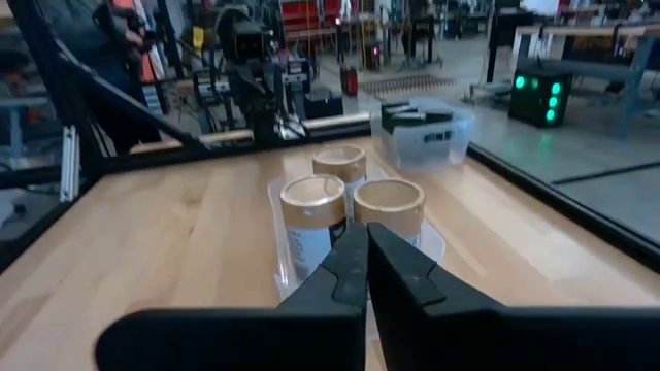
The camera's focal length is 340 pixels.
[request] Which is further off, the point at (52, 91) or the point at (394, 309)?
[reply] point at (52, 91)
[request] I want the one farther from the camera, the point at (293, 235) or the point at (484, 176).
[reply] point at (484, 176)
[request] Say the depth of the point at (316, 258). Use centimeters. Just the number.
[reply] 28.9
